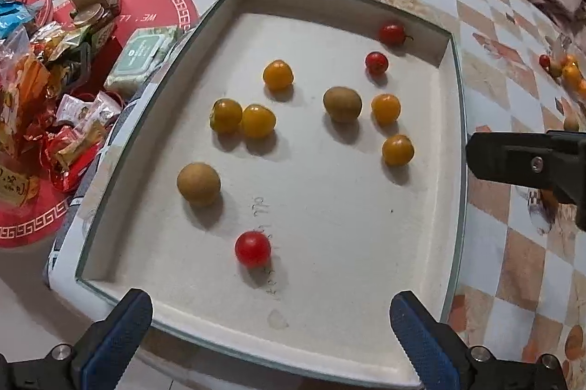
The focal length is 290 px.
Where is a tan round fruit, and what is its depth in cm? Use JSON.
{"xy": [198, 182], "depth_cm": 15.9}
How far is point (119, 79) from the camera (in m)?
0.375
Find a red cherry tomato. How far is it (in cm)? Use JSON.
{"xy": [252, 249], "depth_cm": 15.3}
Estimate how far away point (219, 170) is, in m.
0.184
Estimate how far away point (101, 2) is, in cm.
44.3
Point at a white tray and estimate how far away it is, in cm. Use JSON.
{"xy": [358, 232], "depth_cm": 17.5}
